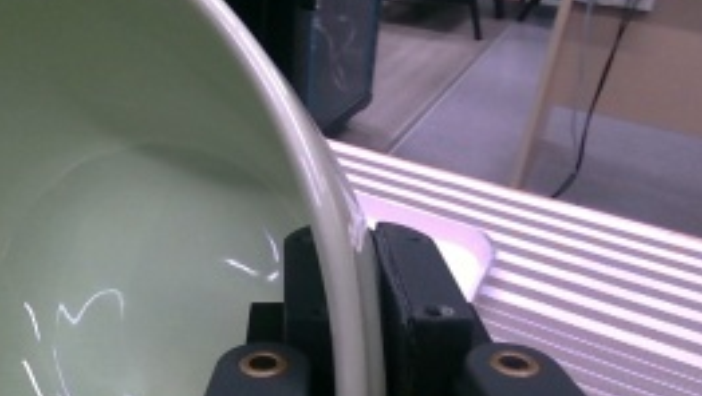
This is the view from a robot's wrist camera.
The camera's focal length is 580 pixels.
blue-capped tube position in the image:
no blue-capped tube in this image
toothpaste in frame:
no
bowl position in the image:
(9, 290)
